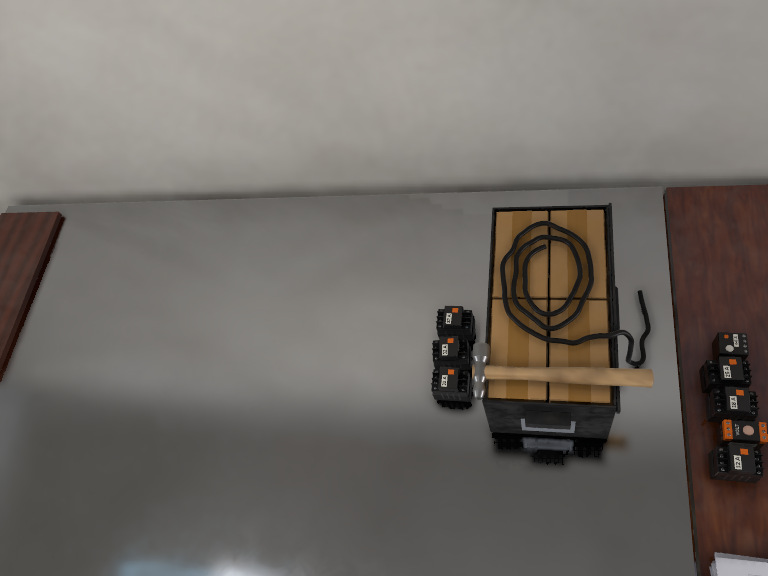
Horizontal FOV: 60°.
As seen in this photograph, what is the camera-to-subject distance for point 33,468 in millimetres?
1553

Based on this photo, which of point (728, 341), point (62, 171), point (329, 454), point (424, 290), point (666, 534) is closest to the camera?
point (666, 534)

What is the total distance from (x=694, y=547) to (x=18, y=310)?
5.534 feet

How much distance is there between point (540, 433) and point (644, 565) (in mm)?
293

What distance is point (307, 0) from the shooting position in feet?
3.980

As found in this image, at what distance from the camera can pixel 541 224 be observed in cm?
132.4

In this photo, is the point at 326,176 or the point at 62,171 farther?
the point at 62,171

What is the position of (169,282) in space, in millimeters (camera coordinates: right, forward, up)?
(-558, 1720, 14)

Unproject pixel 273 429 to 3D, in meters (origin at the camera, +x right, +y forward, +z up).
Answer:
(-0.245, 1.468, -0.314)

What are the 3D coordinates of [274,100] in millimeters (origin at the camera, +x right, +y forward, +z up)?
(-243, 1465, 415)

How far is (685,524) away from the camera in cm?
120.8

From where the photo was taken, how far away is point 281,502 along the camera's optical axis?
1.388m

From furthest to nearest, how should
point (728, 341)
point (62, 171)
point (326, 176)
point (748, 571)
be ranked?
point (62, 171) → point (326, 176) → point (728, 341) → point (748, 571)

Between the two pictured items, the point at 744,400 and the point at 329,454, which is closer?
the point at 744,400

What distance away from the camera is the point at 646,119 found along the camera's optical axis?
138.3cm

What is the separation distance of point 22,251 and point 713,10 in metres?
1.780

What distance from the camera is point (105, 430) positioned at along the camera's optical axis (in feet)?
5.112

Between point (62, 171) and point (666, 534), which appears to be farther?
point (62, 171)

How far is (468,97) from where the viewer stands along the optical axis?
1386mm

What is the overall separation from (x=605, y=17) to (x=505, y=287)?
0.514 metres

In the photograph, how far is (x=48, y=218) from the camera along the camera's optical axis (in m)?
1.898

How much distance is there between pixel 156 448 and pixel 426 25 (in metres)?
1.080

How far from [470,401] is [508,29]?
740 mm
